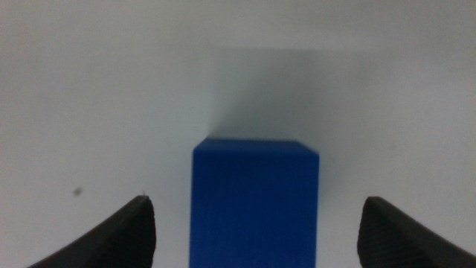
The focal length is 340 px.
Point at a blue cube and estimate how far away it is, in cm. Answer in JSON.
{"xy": [255, 201], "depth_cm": 12.5}
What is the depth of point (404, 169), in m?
0.174
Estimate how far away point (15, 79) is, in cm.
17.0
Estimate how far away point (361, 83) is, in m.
0.172
